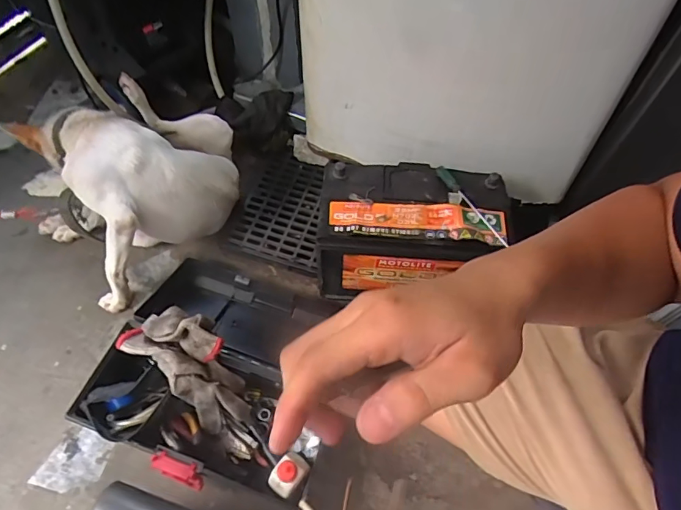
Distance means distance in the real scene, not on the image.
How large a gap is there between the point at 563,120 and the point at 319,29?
419mm

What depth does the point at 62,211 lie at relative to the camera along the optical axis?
33.47 inches

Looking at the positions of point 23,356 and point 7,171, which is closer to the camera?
point 23,356

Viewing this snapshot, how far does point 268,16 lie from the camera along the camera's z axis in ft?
3.360

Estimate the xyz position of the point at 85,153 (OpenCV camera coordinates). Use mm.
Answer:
(-403, -161, 728)

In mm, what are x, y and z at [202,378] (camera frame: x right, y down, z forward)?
(-203, 182, 674)

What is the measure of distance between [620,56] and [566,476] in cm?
57.8

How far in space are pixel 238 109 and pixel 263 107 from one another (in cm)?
9.2

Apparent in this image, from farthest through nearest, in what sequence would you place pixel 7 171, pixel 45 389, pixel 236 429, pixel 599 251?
pixel 7 171 > pixel 45 389 > pixel 236 429 > pixel 599 251

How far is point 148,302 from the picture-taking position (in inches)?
33.96

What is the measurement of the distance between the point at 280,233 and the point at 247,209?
9.8 cm

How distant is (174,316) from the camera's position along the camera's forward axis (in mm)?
687

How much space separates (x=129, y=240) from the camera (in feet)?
2.497

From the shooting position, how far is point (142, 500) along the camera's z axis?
1.769 ft

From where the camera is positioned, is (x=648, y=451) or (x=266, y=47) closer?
(x=648, y=451)

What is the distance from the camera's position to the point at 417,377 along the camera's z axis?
0.728 feet

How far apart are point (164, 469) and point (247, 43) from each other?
926 mm

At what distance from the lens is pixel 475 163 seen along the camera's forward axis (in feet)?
2.802

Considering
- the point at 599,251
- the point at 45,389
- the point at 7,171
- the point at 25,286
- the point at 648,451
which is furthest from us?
the point at 7,171

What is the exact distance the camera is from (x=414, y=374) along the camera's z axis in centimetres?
22.3

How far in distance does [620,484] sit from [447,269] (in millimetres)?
373

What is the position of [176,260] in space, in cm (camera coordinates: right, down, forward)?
(-33.0, 1.1, 93.0)
